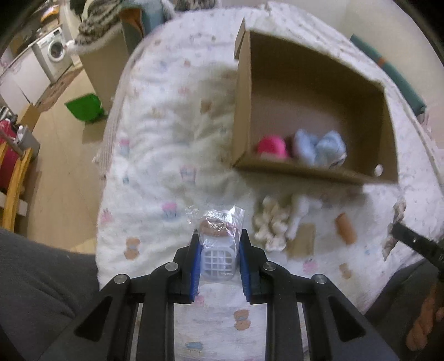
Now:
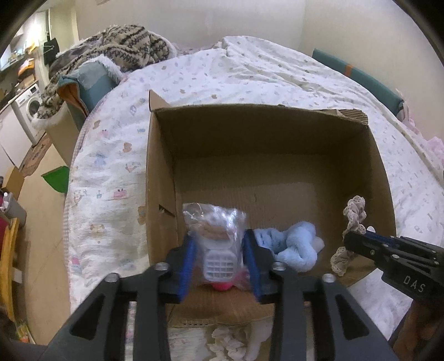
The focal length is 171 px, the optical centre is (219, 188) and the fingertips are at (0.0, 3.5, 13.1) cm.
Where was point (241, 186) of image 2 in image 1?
[289, 103]
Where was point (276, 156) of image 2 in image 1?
[314, 92]
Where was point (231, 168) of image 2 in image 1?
[282, 90]
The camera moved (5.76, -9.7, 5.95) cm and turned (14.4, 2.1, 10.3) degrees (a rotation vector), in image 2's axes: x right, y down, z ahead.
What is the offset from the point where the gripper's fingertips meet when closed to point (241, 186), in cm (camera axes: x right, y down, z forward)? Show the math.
Match in image 1: (289, 103)
Lens distortion: too large to triangulate
Estimated depth ≈ 22.9 cm
Right of the camera = (x - centre x) × depth / focal length = (241 - 219) × 22.9 / 171 = 2.9 cm
Down from the camera = (y - centre y) × depth / focal length = (186 - 188) × 22.9 / 171 = -0.3 cm
Offset = (right, down, depth) - fingertips = (2.9, -0.3, 22.9) - (0.0, 3.5, 13.1) = (2.9, -3.8, 9.8) cm
Between the fingers? no
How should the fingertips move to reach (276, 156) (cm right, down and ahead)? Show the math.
Match in image 1: (314, 92)
Lens distortion: too large to triangulate
Estimated depth ≈ 24.5 cm
Right of the camera ≈ 8.6 cm
Down from the camera ≈ -4.9 cm
Offset = (right, down, depth) - fingertips = (8.6, -4.9, 24.5) - (0.0, 3.5, 13.1) = (8.6, -8.4, 11.4) cm
Between the fingers? no
